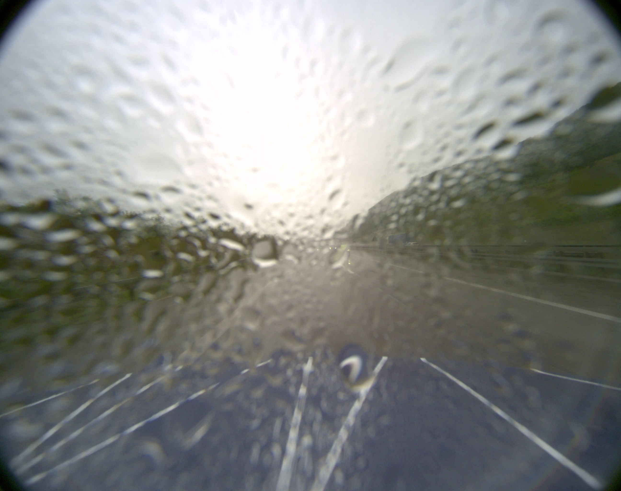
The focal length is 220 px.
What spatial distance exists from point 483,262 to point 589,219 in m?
32.8

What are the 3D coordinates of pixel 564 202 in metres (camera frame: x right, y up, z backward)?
(46.50, 8.24, -40.13)

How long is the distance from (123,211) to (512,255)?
85.0 feet

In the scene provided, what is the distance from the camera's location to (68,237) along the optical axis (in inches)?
443

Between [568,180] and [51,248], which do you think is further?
[568,180]

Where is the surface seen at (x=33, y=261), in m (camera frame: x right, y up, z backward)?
(-10.96, -0.53, -8.58)

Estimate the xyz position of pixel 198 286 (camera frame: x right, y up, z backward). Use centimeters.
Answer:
(-518, -177, -993)

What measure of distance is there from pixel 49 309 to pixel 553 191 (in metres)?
76.0

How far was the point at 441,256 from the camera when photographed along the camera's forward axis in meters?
18.2

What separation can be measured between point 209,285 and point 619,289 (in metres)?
15.7

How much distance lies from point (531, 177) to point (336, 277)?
81.5 metres

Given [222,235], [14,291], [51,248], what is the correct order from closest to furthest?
[14,291] → [51,248] → [222,235]

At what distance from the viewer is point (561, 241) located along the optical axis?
1163 inches

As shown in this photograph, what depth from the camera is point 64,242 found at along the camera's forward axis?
10700mm

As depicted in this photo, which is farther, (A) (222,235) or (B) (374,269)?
(A) (222,235)

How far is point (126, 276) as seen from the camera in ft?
35.8

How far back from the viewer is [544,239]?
32.1 meters

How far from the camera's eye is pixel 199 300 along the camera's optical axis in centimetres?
728

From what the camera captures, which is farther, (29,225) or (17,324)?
(29,225)

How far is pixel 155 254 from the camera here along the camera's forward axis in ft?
49.2

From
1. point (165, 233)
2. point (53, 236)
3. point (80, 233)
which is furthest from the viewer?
point (165, 233)

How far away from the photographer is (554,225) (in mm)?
33514

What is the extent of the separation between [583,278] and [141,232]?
82.7ft
